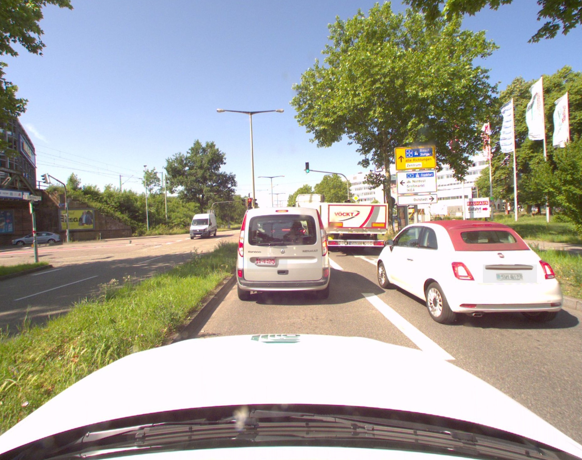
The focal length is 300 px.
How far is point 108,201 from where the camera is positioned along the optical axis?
4205 centimetres

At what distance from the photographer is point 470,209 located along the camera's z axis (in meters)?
31.8

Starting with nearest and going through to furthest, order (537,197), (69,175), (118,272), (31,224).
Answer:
(118,272), (537,197), (31,224), (69,175)

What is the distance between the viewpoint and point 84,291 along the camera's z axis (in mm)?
7249

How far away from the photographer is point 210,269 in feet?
25.2

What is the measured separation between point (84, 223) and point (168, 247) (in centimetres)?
2396

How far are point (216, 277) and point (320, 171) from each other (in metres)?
19.3

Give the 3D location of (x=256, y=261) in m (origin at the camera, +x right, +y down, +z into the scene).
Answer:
(-0.65, 0.56, 5.51)

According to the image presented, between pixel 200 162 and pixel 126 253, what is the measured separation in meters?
53.4

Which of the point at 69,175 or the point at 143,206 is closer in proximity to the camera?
the point at 69,175

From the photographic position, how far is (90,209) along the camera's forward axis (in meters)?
38.0

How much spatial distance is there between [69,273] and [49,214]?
33.1 metres

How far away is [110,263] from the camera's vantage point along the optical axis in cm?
1362

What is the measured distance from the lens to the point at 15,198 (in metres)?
31.9

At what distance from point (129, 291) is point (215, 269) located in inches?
121

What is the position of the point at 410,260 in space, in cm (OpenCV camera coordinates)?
(206, 52, 550)

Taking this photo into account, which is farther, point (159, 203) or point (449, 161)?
point (159, 203)

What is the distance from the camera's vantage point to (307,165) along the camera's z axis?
78.6ft

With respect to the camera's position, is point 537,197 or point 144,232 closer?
point 537,197

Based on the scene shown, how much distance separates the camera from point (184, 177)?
68.0 m

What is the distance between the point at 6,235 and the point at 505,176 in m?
69.1

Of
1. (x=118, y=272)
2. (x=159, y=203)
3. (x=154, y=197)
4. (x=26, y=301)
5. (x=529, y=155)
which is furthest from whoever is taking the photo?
(x=159, y=203)

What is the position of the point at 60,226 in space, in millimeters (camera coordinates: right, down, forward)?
(-28964, -454, 36117)
